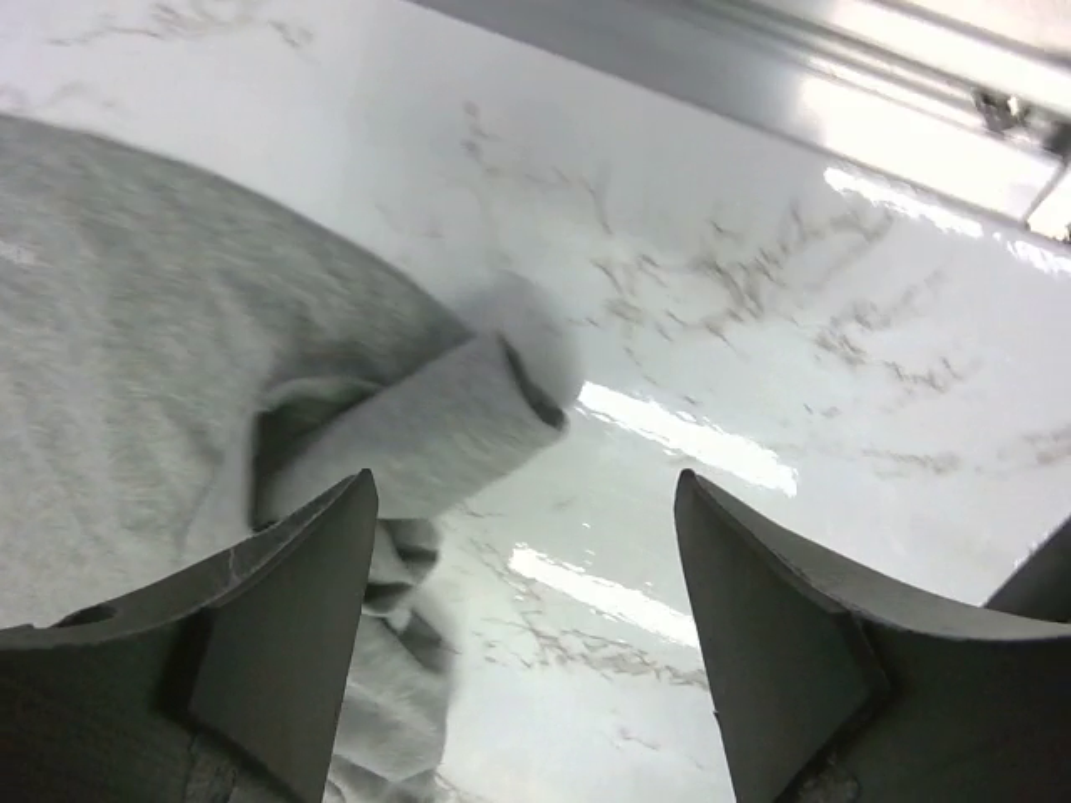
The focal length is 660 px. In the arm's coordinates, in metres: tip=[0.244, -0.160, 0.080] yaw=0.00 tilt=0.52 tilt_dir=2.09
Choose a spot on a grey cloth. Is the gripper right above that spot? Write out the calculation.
Grey cloth: at (213, 358)
Going straight down, the gripper lands at: (581, 386)
Offset right in the picture ≈ -0.138 m
Offset up in the picture ≈ -0.004 m
Picture right, in the arm's axes = (cos(yaw), sin(yaw)) = (cos(0.00), sin(0.00)) = (1.000, 0.000)
Picture up, in the arm's axes = (-sin(yaw), cos(yaw)) = (0.000, 1.000)
Move = offset right × picture right + offset up × picture up = -0.138 × (1.000, 0.000) + (-0.004) × (0.000, 1.000) = (-0.138, -0.004) m
New position = tip + move = (0.244, -0.160) + (-0.138, -0.004) = (0.106, -0.164) m
Distance to move = √((-0.138)² + (-0.004)²) = 0.138 m
Lined up (within 0.02 m)? 0.138 ≥ 0.02, so no
